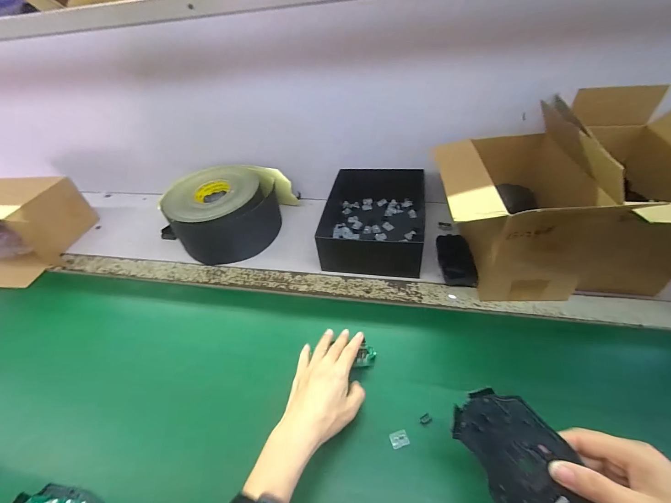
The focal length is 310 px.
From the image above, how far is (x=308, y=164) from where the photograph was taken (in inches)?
28.75

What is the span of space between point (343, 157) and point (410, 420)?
523 mm

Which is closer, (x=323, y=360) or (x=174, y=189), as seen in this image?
(x=323, y=360)

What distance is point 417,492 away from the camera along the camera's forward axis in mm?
331

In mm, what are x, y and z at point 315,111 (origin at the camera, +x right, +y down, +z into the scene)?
(-44, -307, 670)

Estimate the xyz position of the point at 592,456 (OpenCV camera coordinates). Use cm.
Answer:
(21.6, 17.3, 25.8)

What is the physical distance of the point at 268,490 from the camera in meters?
0.284

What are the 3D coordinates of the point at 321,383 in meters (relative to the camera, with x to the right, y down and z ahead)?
(-0.016, 0.156, 0.363)

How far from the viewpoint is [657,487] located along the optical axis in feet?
0.725

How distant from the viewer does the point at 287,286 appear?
0.564 meters

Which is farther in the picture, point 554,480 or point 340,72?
point 340,72

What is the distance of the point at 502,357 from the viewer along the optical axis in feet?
1.479

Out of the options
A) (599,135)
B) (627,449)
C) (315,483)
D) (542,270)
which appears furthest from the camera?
(599,135)

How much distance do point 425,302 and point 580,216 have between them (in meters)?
0.237

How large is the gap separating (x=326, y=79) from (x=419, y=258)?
410 millimetres

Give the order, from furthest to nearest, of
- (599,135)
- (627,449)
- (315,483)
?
1. (599,135)
2. (315,483)
3. (627,449)

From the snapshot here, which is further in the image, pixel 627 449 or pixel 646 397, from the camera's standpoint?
pixel 646 397

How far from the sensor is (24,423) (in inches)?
17.05

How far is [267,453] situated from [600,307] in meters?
0.530

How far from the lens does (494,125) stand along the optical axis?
596 millimetres

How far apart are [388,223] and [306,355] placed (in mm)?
353

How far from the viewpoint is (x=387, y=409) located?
412 mm

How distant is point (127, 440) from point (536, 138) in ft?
2.803
